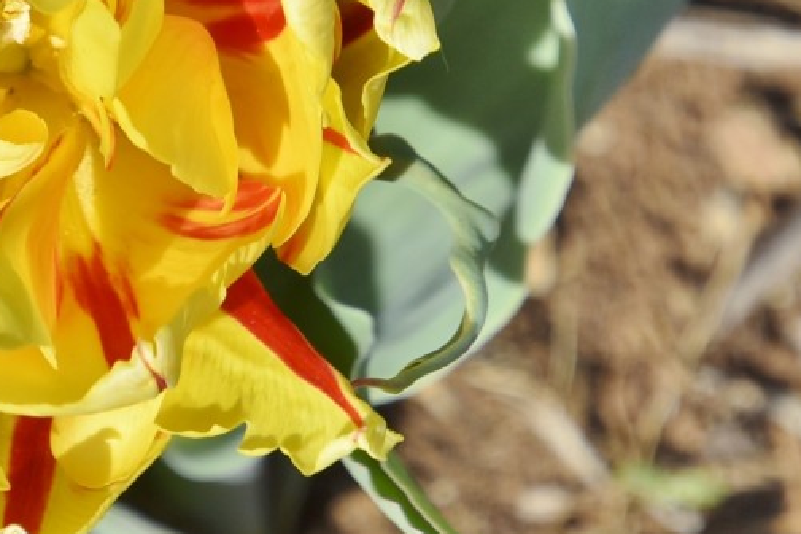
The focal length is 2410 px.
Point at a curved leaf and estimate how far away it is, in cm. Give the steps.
Location: (461, 258)
Endpoints: (439, 170), (448, 366)
Size in pixels = √((448 - 439)² + (366 - 170)²) = 196 px
True size ≈ 2.0 cm
Distance = focal length · true size / size in pixels = 2410 · 2.0 / 196 = 24.6 cm
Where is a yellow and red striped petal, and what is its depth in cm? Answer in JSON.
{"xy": [34, 490], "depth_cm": 24.6}
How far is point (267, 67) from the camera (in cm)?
24.0
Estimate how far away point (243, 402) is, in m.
0.242
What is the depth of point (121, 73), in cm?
22.5
